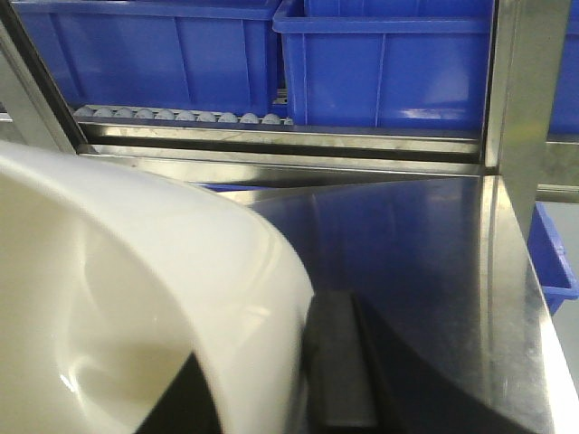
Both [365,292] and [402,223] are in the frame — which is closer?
[365,292]

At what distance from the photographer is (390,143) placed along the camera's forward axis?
1.989 ft

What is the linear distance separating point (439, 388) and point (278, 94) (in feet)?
2.224

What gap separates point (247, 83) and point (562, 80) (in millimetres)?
419

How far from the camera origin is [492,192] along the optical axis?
20.85 inches

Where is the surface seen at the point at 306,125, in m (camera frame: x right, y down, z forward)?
(0.025, -0.109, 0.636)

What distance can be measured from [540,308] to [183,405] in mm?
391

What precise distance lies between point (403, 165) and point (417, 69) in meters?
0.124

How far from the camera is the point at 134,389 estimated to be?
0.540 ft

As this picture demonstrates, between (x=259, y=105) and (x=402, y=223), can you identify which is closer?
(x=402, y=223)

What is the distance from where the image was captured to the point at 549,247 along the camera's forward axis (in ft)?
3.069

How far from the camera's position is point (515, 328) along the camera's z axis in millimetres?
372

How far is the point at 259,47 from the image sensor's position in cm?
64.6

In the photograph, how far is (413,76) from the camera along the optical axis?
574 millimetres

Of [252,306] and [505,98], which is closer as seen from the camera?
[252,306]

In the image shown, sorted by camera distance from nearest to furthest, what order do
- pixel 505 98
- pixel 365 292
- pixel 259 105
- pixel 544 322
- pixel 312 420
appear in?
pixel 312 420
pixel 544 322
pixel 365 292
pixel 505 98
pixel 259 105

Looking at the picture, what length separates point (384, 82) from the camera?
0.586m

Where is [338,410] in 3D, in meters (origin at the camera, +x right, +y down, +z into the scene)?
(0.009, 0.036, 0.077)

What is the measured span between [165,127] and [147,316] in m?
0.523

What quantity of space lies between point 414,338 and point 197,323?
0.342 metres

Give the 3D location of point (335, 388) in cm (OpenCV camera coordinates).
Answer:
(0.8, 3.4, 8.2)

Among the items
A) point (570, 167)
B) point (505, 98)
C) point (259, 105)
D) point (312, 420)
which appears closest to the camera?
point (312, 420)

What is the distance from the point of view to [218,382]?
75 mm
